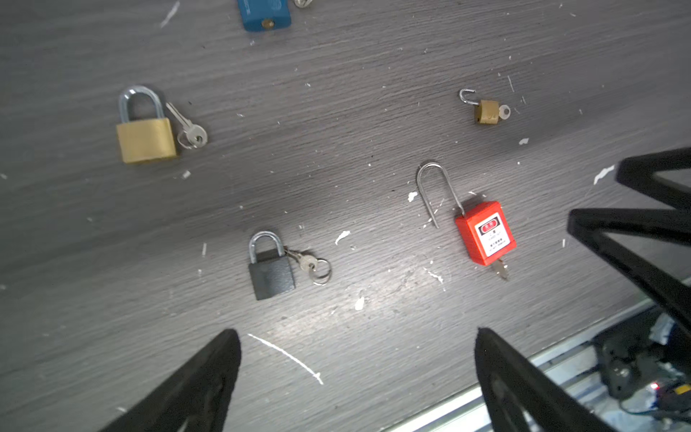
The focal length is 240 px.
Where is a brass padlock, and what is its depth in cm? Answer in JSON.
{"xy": [145, 137], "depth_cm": 17.9}
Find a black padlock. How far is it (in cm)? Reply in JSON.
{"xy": [270, 272], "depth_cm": 19.5}
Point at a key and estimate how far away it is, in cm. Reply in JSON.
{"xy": [193, 131], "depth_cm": 19.0}
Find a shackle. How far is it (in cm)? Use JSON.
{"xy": [133, 90], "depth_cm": 18.2}
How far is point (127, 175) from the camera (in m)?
0.185
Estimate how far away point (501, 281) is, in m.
0.252
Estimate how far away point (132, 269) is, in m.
0.187
